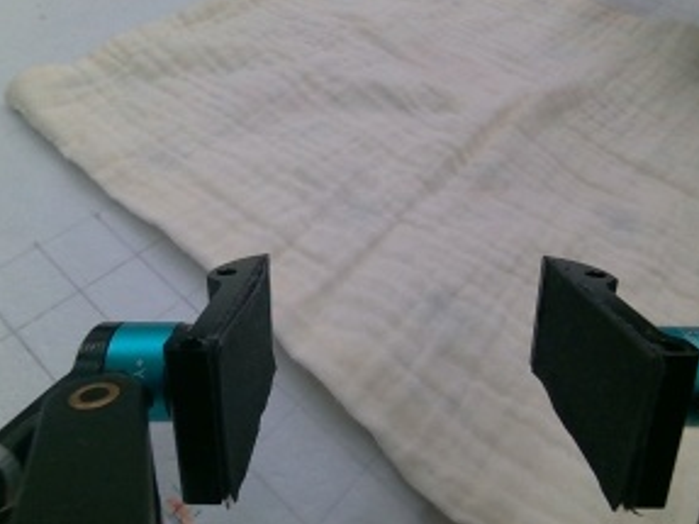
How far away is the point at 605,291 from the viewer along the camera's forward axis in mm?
86

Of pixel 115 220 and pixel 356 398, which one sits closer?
pixel 356 398

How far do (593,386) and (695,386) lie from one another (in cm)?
1.4

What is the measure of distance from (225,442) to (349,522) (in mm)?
63

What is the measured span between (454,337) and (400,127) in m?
0.101

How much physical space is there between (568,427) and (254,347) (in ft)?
0.180

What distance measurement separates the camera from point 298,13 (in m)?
0.276

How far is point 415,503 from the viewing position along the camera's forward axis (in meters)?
0.126

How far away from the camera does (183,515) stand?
0.120m

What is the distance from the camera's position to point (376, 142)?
0.699 ft

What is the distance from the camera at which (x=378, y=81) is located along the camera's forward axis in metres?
0.242

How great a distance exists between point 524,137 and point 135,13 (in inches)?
7.73

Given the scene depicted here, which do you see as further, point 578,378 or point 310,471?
point 310,471

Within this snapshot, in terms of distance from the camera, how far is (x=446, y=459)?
133 mm

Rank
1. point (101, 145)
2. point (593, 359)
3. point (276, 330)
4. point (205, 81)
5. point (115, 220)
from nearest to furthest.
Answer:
1. point (593, 359)
2. point (276, 330)
3. point (115, 220)
4. point (101, 145)
5. point (205, 81)

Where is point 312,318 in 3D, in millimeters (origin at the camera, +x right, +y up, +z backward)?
(-11, -17, -157)

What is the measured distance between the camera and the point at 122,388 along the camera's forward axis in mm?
68

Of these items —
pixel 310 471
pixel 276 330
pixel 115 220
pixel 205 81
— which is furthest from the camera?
pixel 205 81

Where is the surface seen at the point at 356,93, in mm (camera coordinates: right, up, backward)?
(3, 74, -233)

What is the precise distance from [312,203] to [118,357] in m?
0.117

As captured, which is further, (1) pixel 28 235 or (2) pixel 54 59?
(2) pixel 54 59

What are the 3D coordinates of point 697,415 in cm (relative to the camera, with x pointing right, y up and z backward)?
(4.9, -2.2, -7.3)

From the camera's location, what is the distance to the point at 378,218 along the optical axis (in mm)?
186
